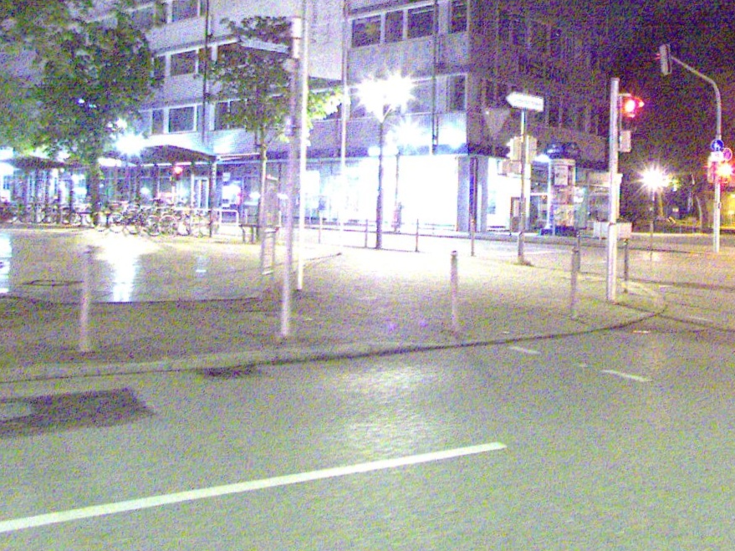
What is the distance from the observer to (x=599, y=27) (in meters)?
45.9

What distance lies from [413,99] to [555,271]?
2562 cm

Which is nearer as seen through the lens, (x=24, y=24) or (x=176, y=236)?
(x=24, y=24)

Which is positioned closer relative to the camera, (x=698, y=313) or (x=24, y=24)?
(x=24, y=24)

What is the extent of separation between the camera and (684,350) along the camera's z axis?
827cm

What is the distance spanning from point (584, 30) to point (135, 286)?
3896 centimetres

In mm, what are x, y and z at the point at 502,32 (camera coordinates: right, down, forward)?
(6899, -11990, 41190)

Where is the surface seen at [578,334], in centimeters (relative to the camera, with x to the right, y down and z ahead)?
(238, 62, 932)

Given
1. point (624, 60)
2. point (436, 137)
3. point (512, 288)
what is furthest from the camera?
point (624, 60)

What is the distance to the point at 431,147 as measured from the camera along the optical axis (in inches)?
1508

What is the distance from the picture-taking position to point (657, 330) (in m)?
9.70

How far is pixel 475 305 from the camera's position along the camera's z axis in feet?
36.4

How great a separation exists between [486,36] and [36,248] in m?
26.3

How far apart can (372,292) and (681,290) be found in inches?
227

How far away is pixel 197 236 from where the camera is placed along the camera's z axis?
72.8 ft

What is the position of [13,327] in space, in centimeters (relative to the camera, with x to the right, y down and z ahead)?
(-346, 48, 825)

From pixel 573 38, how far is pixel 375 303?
38.5m

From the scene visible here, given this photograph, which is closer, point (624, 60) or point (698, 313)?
point (698, 313)

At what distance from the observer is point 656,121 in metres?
47.4

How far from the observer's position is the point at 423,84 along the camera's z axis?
131 ft

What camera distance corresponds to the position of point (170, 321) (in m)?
8.83

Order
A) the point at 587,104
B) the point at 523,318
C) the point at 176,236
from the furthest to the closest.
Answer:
the point at 587,104, the point at 176,236, the point at 523,318

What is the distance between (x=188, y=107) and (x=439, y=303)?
48.8 m
